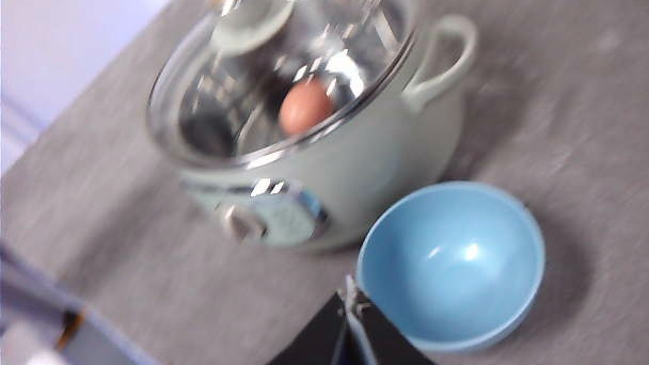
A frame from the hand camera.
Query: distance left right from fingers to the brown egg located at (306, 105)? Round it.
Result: Left 0.04 metres
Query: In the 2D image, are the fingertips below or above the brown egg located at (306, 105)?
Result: Below
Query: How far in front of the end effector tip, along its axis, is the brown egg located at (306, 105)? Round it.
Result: 0.30 metres
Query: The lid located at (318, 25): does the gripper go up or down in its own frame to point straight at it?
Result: Up
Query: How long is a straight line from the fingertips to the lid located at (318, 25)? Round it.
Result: 0.38 metres
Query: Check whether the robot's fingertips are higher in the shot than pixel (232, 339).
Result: Yes
